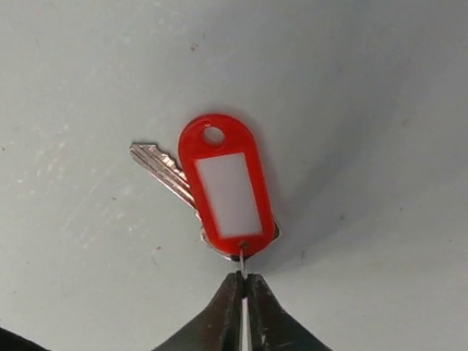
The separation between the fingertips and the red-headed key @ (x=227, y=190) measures 4 centimetres.
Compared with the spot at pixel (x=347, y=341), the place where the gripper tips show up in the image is higher.
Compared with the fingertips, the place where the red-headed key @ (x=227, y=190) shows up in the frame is higher.
